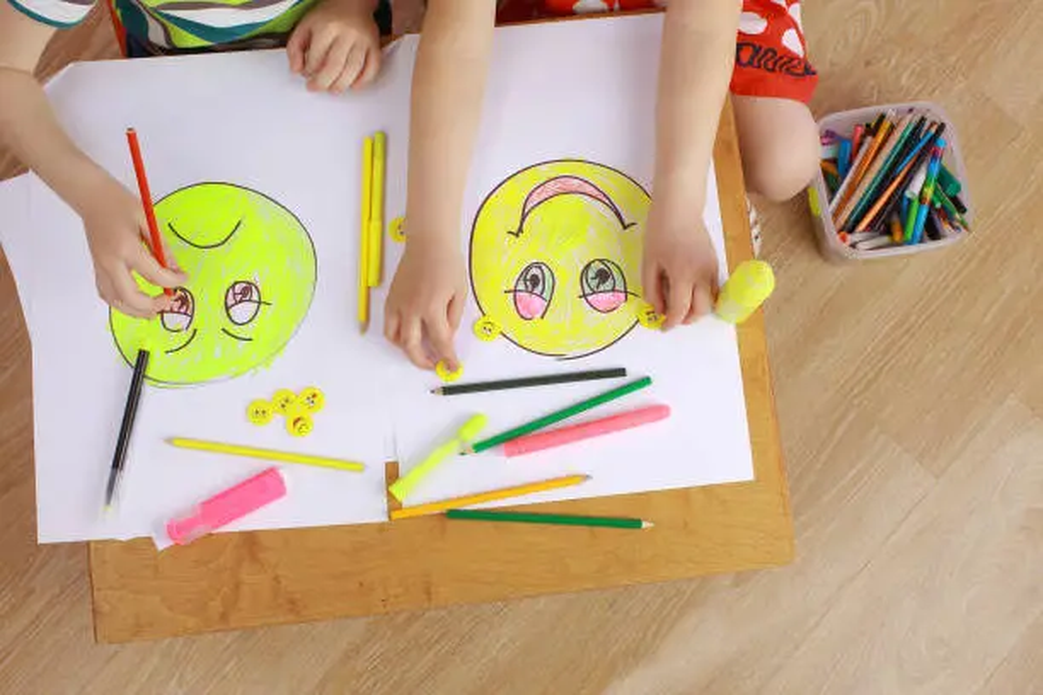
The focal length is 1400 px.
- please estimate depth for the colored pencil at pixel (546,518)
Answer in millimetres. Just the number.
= 1162
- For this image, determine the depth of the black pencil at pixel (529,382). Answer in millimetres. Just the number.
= 1179
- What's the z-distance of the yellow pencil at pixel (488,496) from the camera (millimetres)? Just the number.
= 1164
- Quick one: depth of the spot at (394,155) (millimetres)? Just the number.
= 1233
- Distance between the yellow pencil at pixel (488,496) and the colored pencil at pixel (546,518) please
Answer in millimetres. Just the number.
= 51
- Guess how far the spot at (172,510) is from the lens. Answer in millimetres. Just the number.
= 1164
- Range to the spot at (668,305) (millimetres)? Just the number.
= 1184
